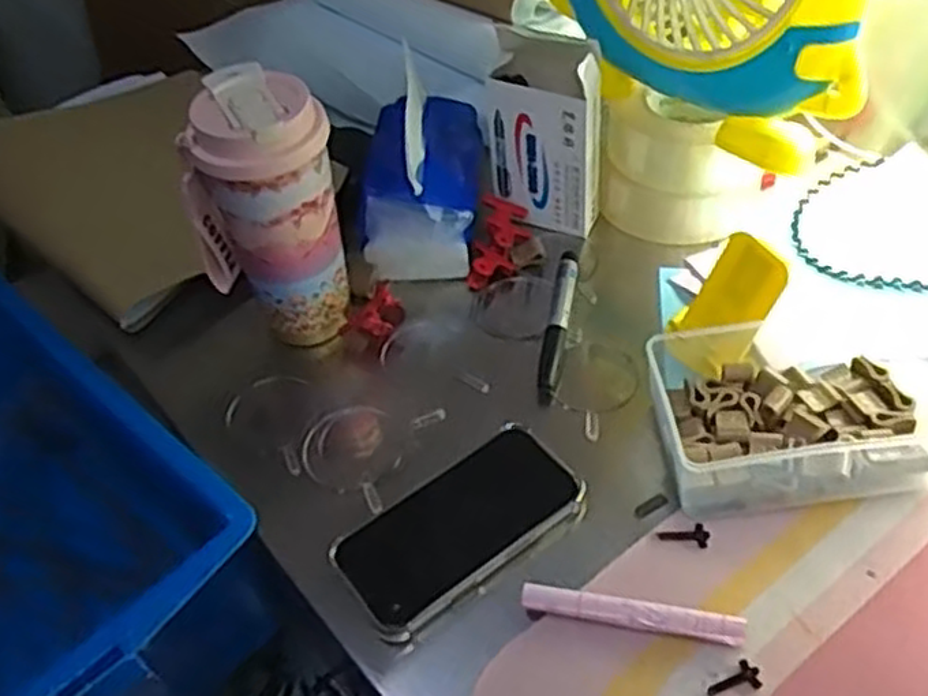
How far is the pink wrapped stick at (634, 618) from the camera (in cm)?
49.8
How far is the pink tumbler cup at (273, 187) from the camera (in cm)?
61.5
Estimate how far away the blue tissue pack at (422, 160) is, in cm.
71.0
